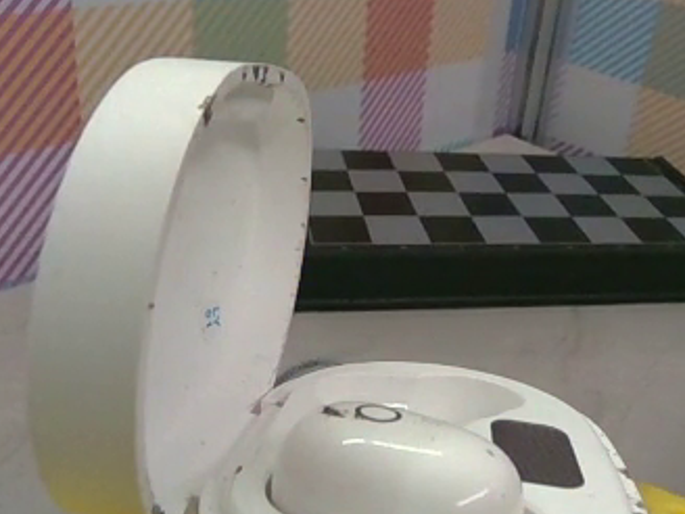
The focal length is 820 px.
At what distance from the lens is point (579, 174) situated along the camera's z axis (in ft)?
2.228

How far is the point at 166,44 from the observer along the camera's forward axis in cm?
58.2

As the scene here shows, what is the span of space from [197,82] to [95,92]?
52.0 centimetres

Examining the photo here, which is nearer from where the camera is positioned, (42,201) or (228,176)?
(228,176)

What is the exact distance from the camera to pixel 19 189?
550 mm

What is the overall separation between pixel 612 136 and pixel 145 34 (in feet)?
1.706

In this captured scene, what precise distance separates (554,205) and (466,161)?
0.313 feet

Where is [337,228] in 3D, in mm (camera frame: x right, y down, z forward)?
(-2, -19, 560)

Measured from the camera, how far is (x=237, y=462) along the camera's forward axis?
0.076 metres

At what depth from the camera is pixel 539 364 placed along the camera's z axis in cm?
50.9

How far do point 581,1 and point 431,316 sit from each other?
47.3 centimetres

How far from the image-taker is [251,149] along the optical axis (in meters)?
0.096

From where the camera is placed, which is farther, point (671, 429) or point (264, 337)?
point (671, 429)

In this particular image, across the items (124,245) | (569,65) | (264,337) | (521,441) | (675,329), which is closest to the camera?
(124,245)

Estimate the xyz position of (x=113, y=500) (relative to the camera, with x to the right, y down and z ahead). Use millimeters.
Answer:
(-18, 20, 68)

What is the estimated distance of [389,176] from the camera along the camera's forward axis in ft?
2.110

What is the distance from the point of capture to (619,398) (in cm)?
48.4

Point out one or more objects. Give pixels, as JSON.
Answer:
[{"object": "lid", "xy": [174, 285]}]
